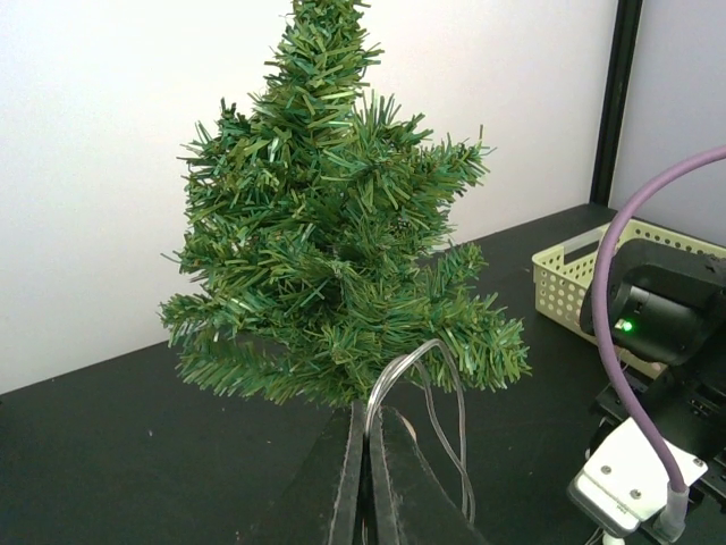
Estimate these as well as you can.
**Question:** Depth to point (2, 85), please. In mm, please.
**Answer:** about 501 millimetres

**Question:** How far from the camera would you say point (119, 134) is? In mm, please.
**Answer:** about 568 millimetres

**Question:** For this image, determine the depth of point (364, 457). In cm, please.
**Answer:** about 7.7 centimetres

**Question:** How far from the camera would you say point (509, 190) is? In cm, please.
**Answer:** about 88.6 centimetres

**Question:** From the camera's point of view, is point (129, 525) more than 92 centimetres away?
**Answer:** nope

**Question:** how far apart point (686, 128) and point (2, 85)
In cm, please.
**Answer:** about 103.4 centimetres

